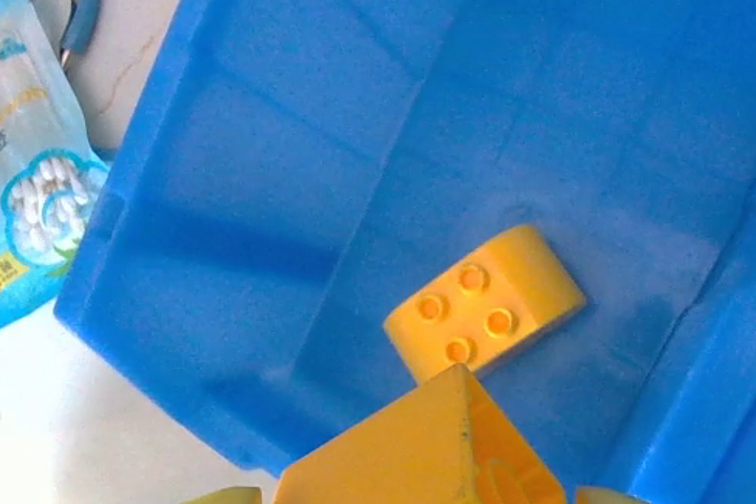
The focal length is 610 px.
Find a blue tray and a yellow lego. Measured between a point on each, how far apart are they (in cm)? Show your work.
Blue tray: pixel (371, 100), depth ≈ 21.7 cm
Yellow lego: pixel (512, 290), depth ≈ 18.6 cm
Gap in the image plane ≈ 8.2 cm
Depth gap = 21.7 - 18.6 = 3.1 cm
Distance = √(gap in the image plane² + depth gap²) = √(8.2² + 3.1²) = 8.8 cm
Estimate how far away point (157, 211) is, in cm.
16.1
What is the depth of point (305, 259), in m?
0.23
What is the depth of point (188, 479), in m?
0.28
